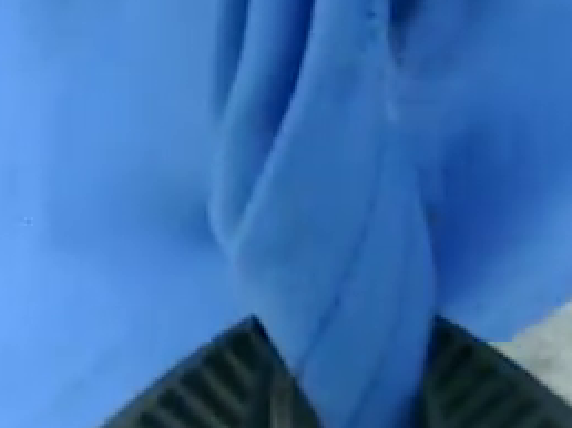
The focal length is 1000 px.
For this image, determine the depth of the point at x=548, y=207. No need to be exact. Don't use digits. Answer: Sixteen centimetres.
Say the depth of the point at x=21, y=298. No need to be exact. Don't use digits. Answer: Twenty-one centimetres.
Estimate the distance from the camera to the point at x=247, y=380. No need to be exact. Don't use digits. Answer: Twelve centimetres.
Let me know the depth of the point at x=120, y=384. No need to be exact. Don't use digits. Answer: Nineteen centimetres.
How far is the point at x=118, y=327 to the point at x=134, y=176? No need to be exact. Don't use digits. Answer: Three centimetres.
